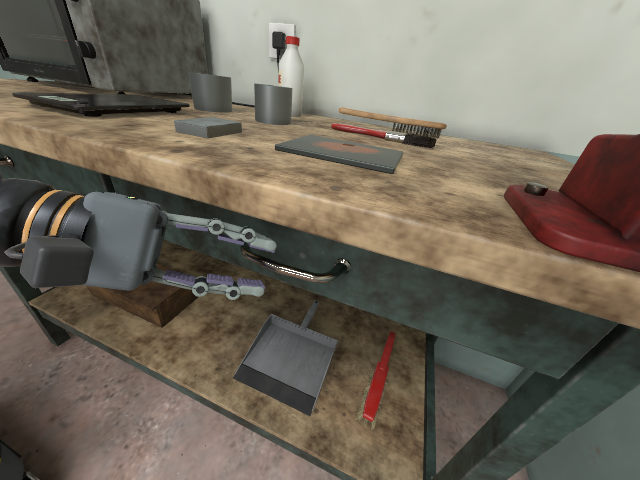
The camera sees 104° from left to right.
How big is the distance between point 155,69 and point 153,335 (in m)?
0.784

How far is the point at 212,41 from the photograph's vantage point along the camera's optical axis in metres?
0.822

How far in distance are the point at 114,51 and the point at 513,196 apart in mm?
851

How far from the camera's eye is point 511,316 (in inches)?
10.09

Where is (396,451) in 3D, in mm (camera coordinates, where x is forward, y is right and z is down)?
(610, 186, 515)

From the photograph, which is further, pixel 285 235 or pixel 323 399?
pixel 323 399

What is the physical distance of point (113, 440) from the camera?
2.502ft

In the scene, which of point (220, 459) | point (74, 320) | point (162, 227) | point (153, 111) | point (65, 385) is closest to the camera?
point (162, 227)

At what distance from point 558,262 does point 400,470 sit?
0.662 meters

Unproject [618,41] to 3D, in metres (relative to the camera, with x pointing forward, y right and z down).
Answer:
(0.524, 0.624, -0.415)

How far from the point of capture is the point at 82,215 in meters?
0.193

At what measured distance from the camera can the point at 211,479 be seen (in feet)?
2.337

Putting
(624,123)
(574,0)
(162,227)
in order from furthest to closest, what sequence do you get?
(624,123), (574,0), (162,227)

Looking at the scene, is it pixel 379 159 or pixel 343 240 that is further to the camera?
pixel 379 159

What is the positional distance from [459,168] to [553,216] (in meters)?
0.194

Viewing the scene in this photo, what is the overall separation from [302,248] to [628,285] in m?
0.268

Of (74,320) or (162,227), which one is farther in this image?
(74,320)

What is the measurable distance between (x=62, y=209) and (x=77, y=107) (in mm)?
295

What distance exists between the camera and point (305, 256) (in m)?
0.318

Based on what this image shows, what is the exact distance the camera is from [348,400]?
2.293 feet

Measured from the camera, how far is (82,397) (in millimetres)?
850

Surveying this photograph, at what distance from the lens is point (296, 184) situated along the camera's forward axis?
233 millimetres

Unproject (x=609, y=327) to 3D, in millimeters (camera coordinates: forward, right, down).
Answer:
(228, 263, 79)
